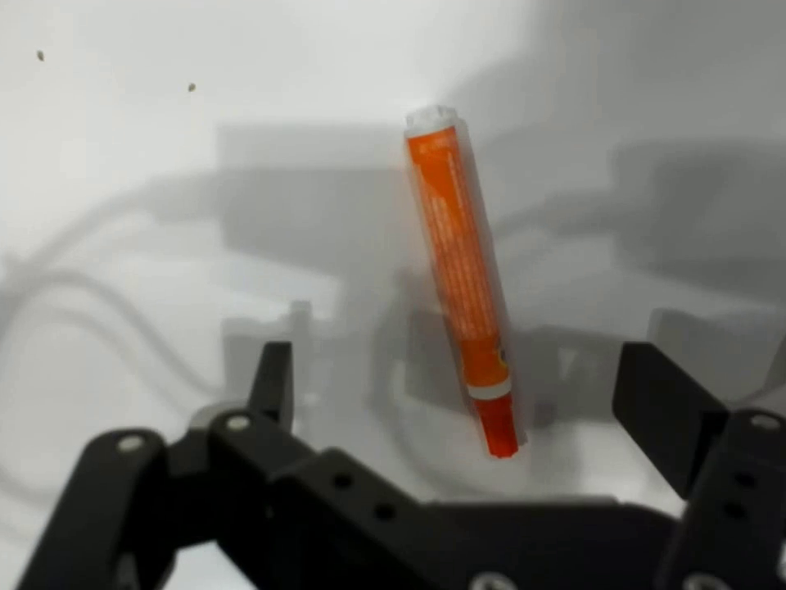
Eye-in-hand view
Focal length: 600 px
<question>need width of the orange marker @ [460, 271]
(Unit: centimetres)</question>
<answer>1.8 centimetres</answer>
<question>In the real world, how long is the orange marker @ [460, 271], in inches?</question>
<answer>5.3 inches</answer>
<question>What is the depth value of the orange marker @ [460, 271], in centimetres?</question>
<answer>20.9 centimetres</answer>
